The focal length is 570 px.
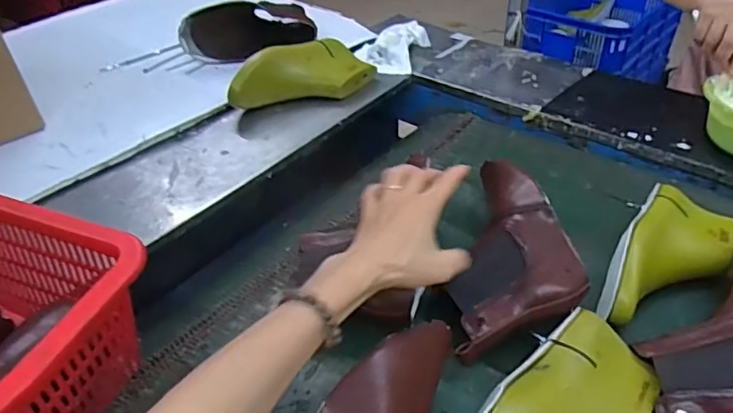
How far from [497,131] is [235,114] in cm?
43.8

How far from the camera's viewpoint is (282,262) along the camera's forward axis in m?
0.715

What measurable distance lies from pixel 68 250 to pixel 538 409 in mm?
700

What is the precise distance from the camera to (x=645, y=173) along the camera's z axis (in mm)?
824

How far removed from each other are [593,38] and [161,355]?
1968 millimetres

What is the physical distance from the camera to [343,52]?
1.003m

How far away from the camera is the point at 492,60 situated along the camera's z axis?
1093 millimetres

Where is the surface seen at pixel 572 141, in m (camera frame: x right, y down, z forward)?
(0.322, -0.102, 0.886)

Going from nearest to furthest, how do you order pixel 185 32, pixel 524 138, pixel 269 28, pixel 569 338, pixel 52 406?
pixel 52 406
pixel 569 338
pixel 524 138
pixel 185 32
pixel 269 28

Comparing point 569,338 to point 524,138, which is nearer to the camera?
point 569,338

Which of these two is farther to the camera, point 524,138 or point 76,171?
point 524,138

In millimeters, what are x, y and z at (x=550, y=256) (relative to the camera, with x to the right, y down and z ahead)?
(192, 52, 593)

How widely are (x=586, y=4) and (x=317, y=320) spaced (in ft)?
7.413

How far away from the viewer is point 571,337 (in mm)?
549

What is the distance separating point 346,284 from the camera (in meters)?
0.430

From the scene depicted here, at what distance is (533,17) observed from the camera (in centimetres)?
197.6

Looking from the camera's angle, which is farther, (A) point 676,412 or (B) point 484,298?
(B) point 484,298

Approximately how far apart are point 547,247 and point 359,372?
249 millimetres

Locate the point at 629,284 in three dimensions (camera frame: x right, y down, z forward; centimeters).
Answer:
(27.4, 8.1, 59.0)

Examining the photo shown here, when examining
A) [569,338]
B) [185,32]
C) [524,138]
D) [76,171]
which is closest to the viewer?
[569,338]

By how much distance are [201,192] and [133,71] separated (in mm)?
365

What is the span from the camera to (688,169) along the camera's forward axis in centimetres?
79.7

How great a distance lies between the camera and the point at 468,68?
3.473 feet
